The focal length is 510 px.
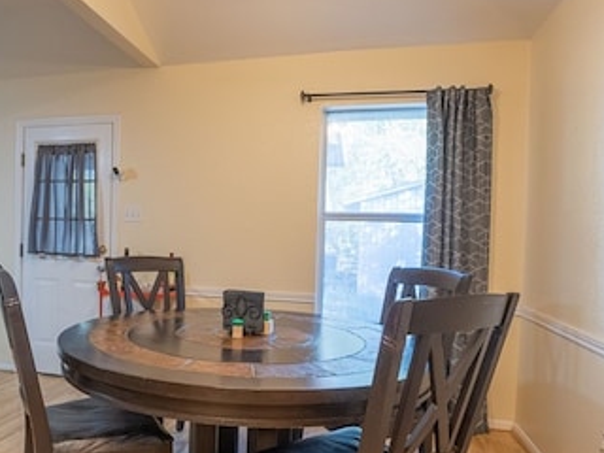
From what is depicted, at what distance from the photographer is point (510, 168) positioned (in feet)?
11.2

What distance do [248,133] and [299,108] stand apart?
389 millimetres

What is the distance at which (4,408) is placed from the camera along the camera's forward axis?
2969 mm

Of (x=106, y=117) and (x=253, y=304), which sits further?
(x=106, y=117)

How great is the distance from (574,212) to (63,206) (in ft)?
11.0

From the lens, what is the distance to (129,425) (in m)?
1.75

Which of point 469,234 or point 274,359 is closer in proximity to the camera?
point 274,359

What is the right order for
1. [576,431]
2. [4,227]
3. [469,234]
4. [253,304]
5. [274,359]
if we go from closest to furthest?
1. [274,359]
2. [253,304]
3. [576,431]
4. [469,234]
5. [4,227]

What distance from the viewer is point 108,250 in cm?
376

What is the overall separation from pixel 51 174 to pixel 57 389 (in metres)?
1.67

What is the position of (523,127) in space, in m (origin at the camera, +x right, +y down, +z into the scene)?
(1.31, -0.60, 3.42)

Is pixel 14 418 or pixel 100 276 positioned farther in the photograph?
pixel 100 276

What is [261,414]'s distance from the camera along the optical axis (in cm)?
138

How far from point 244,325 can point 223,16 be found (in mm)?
2190

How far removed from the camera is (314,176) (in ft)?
11.7

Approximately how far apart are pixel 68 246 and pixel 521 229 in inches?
125

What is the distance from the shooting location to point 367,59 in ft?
11.5

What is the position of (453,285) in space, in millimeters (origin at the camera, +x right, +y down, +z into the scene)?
(614, 254, 2279)

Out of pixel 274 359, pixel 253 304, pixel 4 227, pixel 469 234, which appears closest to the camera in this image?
pixel 274 359

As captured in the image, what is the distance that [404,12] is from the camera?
128 inches

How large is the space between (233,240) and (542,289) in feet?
6.25

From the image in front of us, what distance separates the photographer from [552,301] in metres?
2.90

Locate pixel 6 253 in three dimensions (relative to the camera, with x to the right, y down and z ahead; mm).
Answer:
(-2466, 227, 3884)
